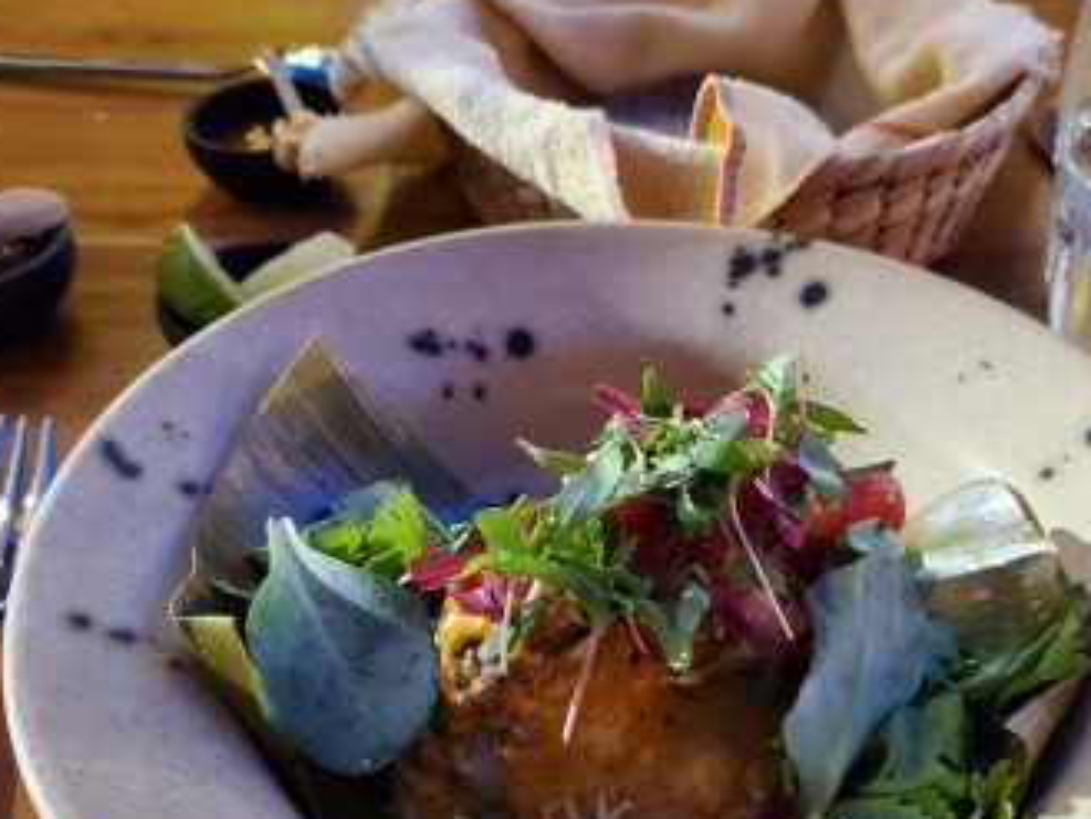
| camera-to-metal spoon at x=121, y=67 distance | 28in |
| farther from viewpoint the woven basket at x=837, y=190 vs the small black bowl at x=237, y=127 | the small black bowl |
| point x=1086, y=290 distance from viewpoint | 23in |
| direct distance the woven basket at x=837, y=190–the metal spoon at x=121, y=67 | 12in |
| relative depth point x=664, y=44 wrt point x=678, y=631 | 9in |
